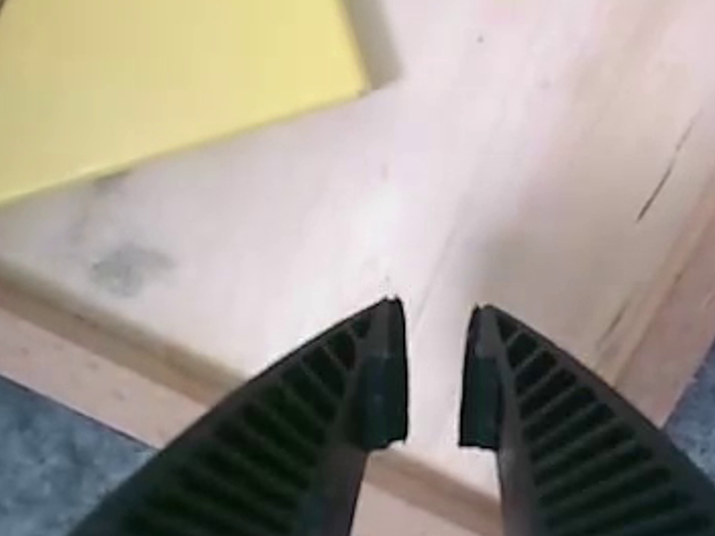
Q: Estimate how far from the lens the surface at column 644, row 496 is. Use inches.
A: About 3.5 inches
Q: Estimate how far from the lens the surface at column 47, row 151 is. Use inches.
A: About 5.4 inches
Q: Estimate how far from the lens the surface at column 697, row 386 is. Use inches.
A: About 5.7 inches
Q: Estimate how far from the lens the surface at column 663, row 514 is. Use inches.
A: About 3.4 inches
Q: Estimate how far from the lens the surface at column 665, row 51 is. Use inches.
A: About 5.1 inches
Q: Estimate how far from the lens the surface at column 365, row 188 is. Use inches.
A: About 5.6 inches
